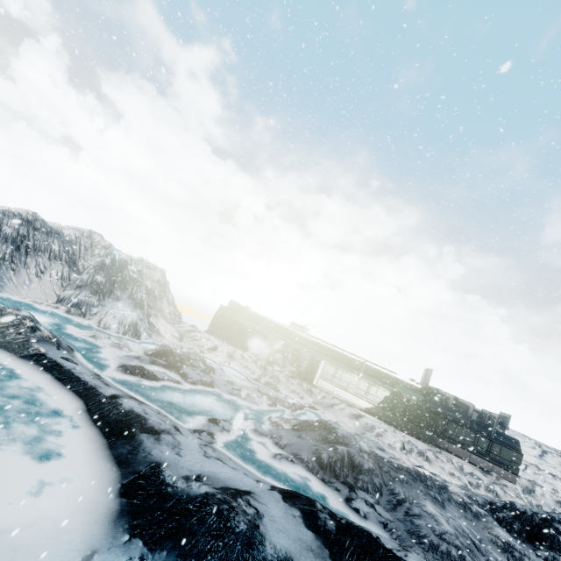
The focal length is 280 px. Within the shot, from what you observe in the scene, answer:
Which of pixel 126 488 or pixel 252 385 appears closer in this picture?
pixel 126 488

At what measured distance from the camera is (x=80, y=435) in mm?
7754

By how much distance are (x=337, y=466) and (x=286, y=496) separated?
4.51 m

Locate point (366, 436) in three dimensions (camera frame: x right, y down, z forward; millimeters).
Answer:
(6690, 12056, 21734)

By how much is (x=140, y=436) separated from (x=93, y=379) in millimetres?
3791

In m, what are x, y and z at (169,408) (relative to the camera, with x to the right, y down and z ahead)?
(-4.74, 5.49, 11.98)

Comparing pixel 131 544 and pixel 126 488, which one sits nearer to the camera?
pixel 131 544

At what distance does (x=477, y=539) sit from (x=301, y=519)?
9032 mm

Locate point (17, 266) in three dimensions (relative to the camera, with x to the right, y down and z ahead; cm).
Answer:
(-1764, -97, 1884)

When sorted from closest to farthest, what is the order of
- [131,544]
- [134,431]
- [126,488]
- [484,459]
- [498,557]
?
1. [131,544]
2. [126,488]
3. [134,431]
4. [498,557]
5. [484,459]

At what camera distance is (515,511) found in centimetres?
1458

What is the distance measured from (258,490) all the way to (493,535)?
11349 mm

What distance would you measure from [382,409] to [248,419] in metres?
17.8

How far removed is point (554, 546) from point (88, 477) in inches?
769

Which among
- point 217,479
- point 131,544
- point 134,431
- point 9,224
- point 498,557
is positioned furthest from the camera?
point 9,224

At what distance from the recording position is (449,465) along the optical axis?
21984 millimetres

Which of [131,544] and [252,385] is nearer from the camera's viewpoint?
[131,544]

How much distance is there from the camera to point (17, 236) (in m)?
19.3

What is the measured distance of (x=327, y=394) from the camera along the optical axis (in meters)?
28.8

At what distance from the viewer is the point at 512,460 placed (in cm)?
2394

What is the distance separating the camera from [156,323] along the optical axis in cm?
2603

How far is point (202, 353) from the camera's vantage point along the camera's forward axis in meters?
25.4

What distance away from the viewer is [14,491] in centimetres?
552
